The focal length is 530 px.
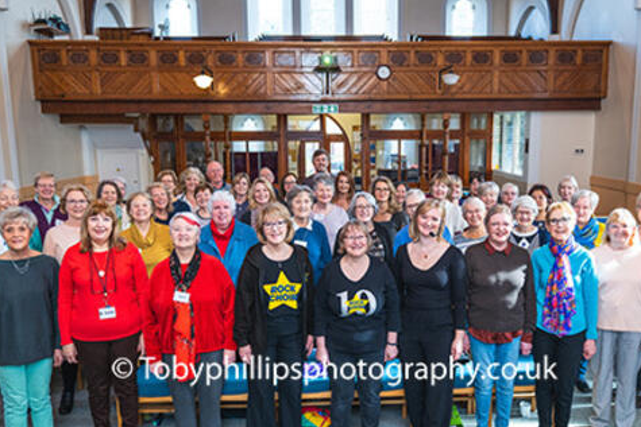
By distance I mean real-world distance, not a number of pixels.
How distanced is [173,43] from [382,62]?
3836 millimetres

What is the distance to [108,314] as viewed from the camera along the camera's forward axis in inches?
122

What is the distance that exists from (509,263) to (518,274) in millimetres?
86

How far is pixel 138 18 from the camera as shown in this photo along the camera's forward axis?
15.6 m

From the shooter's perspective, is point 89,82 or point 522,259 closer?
point 522,259

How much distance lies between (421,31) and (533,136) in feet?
20.4

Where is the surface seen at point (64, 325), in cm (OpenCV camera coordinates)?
(-149, 66, 313)

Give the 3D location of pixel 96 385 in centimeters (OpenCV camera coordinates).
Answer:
(-135, 105, 321)

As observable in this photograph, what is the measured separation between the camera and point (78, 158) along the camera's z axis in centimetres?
1157

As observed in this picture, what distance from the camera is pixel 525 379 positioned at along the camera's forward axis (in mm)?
3668

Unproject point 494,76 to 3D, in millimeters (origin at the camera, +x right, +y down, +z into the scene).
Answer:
(3307, -2606, 9919)

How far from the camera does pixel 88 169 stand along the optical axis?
1194cm

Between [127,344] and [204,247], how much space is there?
83 cm

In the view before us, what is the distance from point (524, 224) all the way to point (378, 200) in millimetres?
1276

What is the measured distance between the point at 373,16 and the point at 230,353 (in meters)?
14.3

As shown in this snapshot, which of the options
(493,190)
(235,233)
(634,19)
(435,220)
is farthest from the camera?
(634,19)

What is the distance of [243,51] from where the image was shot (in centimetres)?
999

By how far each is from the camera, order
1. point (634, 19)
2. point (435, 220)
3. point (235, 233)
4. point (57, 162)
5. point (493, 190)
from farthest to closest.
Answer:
point (57, 162) → point (634, 19) → point (493, 190) → point (235, 233) → point (435, 220)

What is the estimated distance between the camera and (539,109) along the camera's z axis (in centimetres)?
1016

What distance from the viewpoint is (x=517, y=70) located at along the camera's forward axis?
9885 mm

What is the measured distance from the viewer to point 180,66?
32.5 ft

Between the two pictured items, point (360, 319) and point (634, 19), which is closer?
point (360, 319)

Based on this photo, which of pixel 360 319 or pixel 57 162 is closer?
pixel 360 319
